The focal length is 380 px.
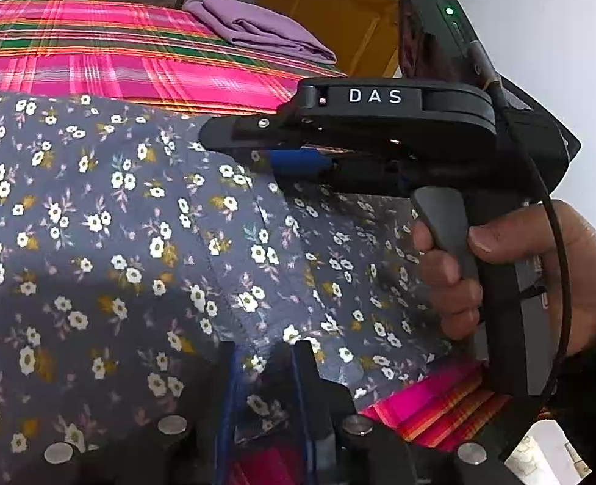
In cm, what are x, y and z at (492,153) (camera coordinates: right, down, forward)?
(8.2, -3.8, 13.9)

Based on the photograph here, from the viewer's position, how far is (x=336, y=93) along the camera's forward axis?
0.457 ft

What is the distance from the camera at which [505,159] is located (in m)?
0.14

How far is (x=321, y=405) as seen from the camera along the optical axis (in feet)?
0.28

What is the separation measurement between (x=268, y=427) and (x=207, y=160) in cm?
13.1

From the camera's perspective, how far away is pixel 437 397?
6.81 inches

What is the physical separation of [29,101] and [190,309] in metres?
0.14

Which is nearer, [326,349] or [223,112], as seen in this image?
[326,349]

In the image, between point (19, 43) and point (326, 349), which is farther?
point (19, 43)

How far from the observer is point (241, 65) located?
1.389 ft

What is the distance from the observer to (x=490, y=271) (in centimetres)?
15.9

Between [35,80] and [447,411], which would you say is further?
[35,80]

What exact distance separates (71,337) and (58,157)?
0.09 m

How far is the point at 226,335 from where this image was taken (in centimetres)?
13.0

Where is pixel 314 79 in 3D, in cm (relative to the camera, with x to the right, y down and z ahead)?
(0.8, -6.6, 14.2)

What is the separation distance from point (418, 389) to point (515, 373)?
5.1cm

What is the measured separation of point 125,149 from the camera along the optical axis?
164 millimetres

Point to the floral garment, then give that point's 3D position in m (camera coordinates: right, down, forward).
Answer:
(75,266), at (-0.082, 0.008, 0.121)
